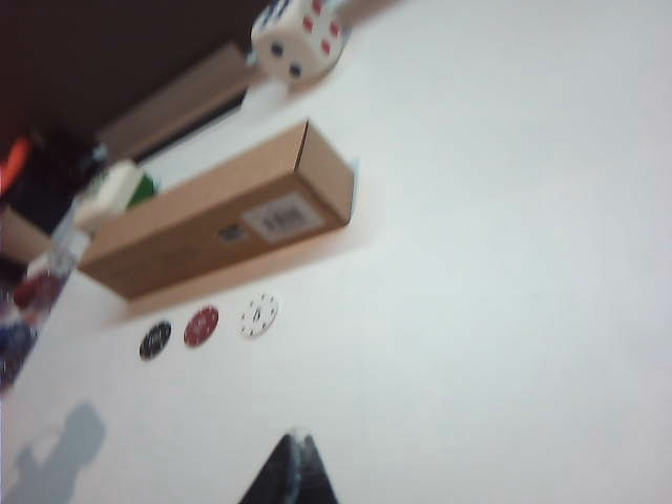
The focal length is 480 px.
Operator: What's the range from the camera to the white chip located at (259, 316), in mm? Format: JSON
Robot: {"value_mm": 372}
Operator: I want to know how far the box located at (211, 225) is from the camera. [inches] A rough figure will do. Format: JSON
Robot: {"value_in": 16}
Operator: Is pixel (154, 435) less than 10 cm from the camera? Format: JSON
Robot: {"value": false}
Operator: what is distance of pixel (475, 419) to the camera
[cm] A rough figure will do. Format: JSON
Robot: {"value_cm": 23}
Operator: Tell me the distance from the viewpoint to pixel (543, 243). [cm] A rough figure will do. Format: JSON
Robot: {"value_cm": 27}
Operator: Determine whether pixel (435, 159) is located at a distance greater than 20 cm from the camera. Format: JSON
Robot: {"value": true}
